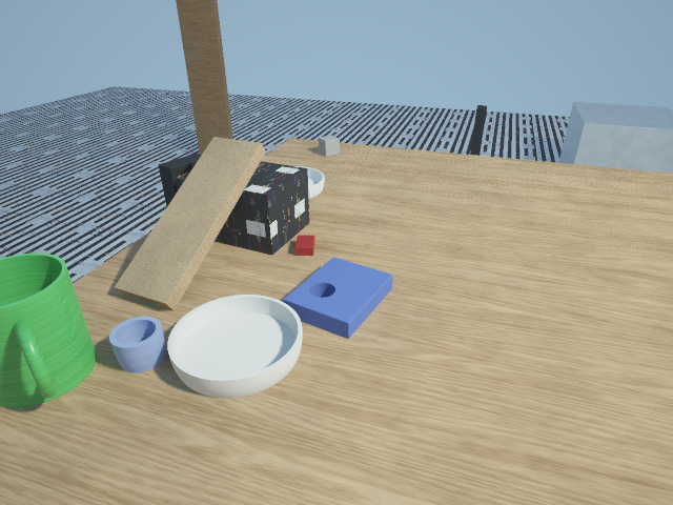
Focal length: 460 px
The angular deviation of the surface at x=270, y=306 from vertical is 5 deg.
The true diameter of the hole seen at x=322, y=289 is 2.7 centimetres.
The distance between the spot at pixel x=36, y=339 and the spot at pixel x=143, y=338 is 10.4 centimetres.
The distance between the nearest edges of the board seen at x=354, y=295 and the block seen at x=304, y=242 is 4.2 centimetres.
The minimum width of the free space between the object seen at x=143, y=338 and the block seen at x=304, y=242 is 19.8 centimetres.
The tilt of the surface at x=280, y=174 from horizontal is 0 deg.
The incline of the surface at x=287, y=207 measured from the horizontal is 90 deg.
